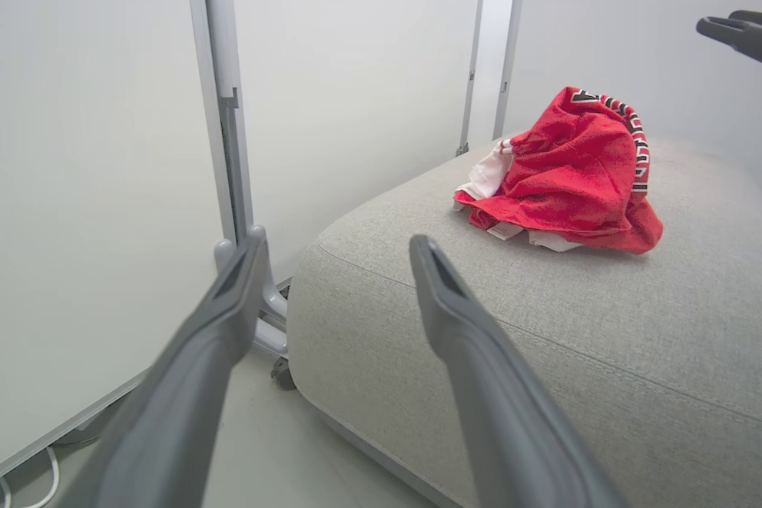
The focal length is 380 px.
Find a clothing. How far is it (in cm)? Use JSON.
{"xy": [558, 186], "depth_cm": 36.3}
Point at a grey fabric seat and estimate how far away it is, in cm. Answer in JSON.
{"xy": [677, 340], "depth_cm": 27.9}
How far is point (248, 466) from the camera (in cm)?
54.9
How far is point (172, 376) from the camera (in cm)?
6.7
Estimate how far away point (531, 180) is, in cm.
38.8
